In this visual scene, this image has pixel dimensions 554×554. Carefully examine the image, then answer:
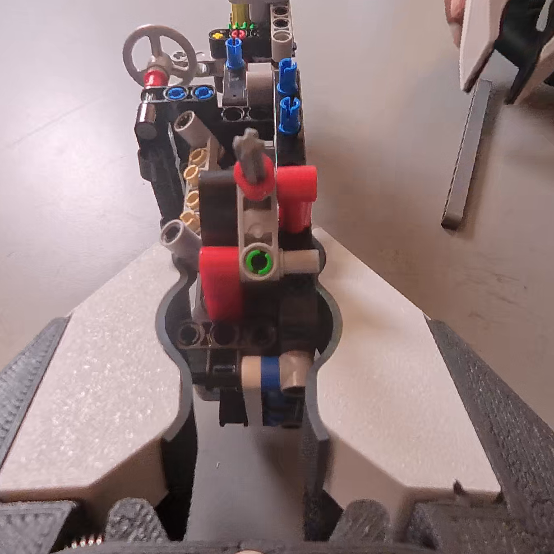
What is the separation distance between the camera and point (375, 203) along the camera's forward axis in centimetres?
23.2

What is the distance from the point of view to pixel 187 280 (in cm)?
10.7

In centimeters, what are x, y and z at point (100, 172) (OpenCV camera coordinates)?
(-9.5, -5.6, 23.7)

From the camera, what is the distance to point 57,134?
0.252 metres

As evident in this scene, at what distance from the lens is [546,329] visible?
19.8cm

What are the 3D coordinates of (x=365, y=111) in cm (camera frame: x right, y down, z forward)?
(5.2, -9.9, 27.1)

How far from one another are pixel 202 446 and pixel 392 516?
11.2 centimetres

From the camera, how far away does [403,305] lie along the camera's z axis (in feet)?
0.330

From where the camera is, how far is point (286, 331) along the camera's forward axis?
0.095 meters

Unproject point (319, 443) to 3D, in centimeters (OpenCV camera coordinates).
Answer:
(0.7, 2.6, 7.2)

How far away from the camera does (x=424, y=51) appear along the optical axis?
1.005 feet

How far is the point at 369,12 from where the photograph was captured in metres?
0.332

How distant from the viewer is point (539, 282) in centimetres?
21.1
